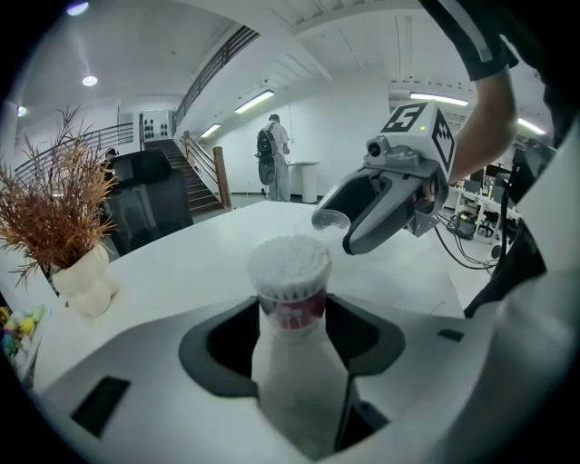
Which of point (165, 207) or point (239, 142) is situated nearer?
point (165, 207)

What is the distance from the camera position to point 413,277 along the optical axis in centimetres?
14.9

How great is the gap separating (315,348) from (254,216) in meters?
0.396

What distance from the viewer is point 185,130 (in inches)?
119.93

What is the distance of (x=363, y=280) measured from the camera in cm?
16.3

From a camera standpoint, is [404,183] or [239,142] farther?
[239,142]

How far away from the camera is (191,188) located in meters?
2.583

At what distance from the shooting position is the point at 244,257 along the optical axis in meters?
0.231

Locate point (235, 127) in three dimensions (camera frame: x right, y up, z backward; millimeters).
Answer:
(-1603, 3060, -3286)

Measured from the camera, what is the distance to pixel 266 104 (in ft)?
8.333

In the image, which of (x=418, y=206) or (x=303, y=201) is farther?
(x=303, y=201)

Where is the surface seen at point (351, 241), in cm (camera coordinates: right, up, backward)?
(5.1, -0.8, -10.8)

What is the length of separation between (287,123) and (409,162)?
3.335 m

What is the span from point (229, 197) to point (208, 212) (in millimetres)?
581

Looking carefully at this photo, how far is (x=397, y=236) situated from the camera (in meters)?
0.255

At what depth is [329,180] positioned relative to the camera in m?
2.578

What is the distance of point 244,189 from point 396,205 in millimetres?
4461
